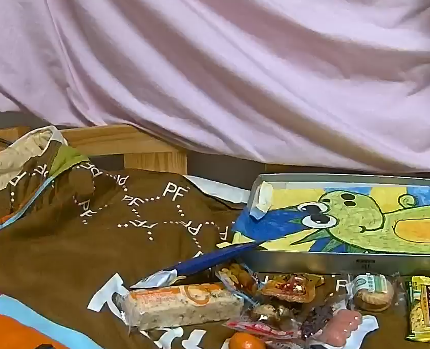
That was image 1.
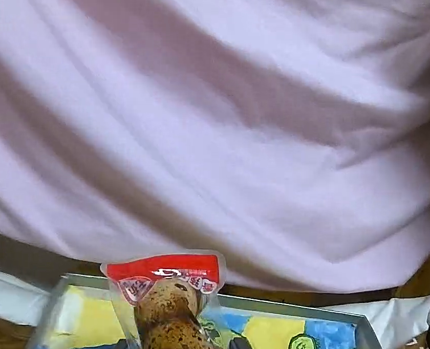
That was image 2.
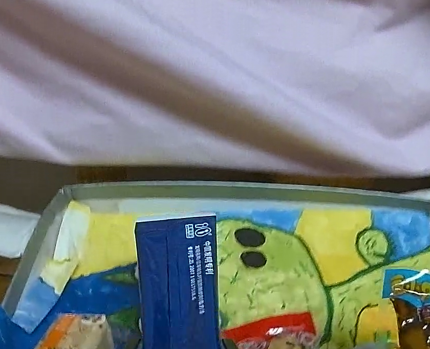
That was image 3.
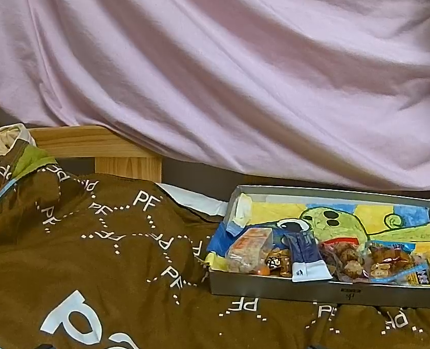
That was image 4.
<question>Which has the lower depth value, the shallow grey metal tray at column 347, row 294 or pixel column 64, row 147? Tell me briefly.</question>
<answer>The shallow grey metal tray at column 347, row 294 is the nearer one.</answer>
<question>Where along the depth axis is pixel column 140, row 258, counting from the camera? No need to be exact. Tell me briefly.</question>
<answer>Roughly 44 centimetres.</answer>
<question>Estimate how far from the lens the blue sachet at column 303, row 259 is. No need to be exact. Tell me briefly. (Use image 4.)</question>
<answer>Roughly 44 centimetres from the viewpoint.</answer>
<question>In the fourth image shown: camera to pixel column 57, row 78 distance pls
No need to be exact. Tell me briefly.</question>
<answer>Depth: 65 centimetres.</answer>
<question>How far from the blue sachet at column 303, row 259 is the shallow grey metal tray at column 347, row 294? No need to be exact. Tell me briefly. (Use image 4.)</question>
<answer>roughly 7 centimetres</answer>
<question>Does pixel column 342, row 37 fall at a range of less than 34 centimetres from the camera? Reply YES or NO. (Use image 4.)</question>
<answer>NO</answer>
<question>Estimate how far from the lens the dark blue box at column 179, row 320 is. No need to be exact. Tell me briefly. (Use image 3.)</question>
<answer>Roughly 14 centimetres.</answer>
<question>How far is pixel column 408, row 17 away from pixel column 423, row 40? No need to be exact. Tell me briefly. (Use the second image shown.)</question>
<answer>~4 centimetres</answer>
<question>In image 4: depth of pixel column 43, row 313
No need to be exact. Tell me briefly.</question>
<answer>Around 28 centimetres.</answer>
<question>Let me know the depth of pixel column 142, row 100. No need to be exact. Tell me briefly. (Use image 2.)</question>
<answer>Roughly 37 centimetres.</answer>
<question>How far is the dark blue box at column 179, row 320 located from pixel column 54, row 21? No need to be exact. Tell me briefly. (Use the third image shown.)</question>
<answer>Around 22 centimetres, point to point.</answer>
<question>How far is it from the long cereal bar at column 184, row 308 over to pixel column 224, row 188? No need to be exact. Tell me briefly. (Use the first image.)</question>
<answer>It's about 35 centimetres.</answer>
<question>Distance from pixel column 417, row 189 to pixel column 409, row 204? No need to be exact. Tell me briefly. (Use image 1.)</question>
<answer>They're about 5 centimetres apart.</answer>
